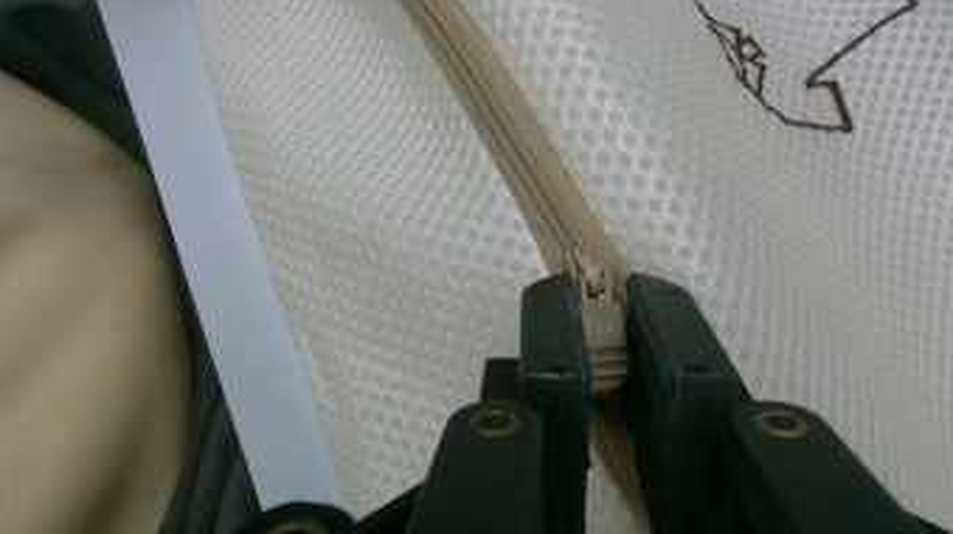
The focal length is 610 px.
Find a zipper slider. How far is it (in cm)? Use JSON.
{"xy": [603, 310], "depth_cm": 9.6}
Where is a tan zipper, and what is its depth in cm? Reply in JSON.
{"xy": [580, 251], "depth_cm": 10.0}
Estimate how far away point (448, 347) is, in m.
0.107
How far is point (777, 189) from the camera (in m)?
0.153
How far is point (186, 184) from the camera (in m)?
0.170
